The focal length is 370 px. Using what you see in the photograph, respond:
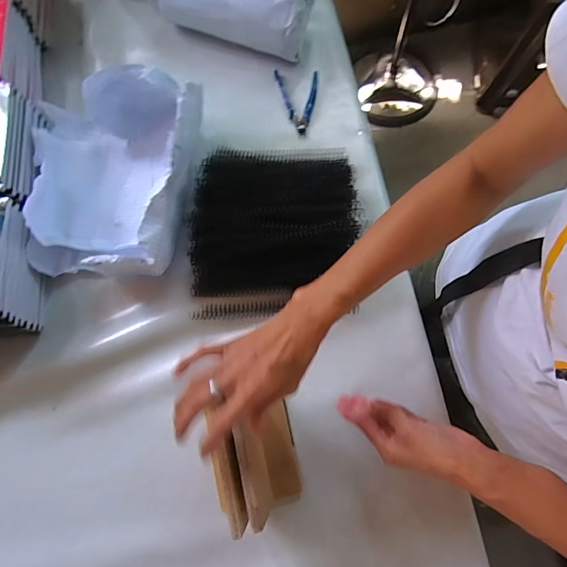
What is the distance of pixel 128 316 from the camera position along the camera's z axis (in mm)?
522

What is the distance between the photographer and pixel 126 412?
0.49 metres

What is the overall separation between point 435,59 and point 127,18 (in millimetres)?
1556

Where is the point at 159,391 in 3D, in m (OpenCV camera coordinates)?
(-0.166, 0.144, 0.501)

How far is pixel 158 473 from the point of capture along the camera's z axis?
0.47m

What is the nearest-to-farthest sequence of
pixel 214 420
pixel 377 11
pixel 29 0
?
pixel 214 420, pixel 29 0, pixel 377 11

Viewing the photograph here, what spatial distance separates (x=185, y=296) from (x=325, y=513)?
324mm

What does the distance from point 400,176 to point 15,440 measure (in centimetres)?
146.7

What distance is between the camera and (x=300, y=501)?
1.473 ft

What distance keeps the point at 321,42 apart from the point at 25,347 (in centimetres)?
65.3

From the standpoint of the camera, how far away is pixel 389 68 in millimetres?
1547

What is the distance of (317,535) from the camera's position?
1.452 ft

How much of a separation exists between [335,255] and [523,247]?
201 millimetres

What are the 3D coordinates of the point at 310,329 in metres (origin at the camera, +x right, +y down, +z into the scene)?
(0.025, 0.042, 0.346)

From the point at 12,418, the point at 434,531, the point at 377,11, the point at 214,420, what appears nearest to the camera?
the point at 214,420

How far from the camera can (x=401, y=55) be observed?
1571 mm

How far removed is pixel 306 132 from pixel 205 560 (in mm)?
598

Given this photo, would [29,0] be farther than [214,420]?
Yes

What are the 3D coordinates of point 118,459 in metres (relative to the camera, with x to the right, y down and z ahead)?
(-0.210, 0.224, 0.474)

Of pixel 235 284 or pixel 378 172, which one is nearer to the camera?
pixel 235 284

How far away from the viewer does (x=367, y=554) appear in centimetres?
43.5

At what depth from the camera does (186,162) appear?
18.97 inches
